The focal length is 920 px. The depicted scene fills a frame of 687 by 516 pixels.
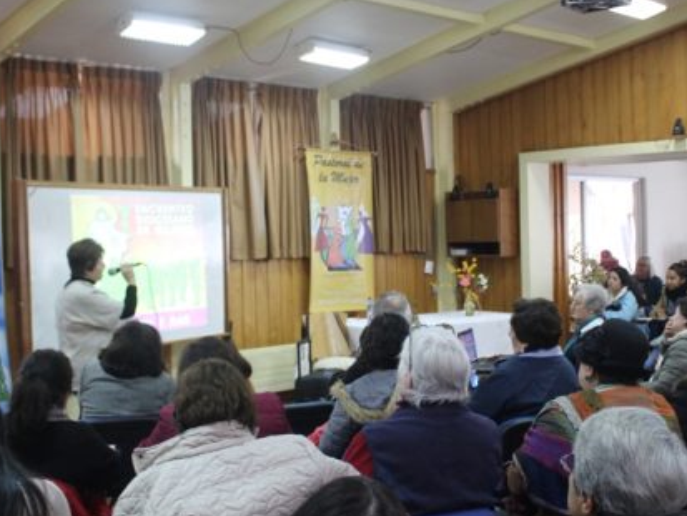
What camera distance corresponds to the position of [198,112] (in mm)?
7752

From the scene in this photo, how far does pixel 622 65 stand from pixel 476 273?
2585 millimetres

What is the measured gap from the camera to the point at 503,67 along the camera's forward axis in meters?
9.02

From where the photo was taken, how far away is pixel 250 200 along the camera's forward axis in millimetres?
8065

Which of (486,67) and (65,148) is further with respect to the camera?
(486,67)

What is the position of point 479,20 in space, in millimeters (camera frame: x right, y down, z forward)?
(1135, -1968, 7642)

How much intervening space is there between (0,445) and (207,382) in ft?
1.67

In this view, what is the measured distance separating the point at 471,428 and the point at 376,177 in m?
6.69

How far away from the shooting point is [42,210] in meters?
6.28

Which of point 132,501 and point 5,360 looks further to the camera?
point 5,360

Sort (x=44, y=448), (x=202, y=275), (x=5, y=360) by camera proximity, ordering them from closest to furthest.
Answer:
(x=44, y=448)
(x=5, y=360)
(x=202, y=275)

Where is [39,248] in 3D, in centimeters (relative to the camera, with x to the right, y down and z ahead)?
(-206, -6, 627)

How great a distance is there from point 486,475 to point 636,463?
2.73 ft

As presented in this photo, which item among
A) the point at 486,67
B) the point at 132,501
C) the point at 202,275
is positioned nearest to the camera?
the point at 132,501

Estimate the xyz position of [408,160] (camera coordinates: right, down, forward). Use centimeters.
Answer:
(67, -100, 945)

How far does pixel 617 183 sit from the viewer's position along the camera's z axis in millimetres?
12214

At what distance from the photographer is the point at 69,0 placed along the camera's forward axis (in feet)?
18.7

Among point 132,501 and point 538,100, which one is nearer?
point 132,501

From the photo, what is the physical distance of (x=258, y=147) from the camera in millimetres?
8172

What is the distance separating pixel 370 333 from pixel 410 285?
6308 mm

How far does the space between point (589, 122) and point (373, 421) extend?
6862 millimetres

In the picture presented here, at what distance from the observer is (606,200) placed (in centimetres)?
1201

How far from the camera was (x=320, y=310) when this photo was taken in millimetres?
8414
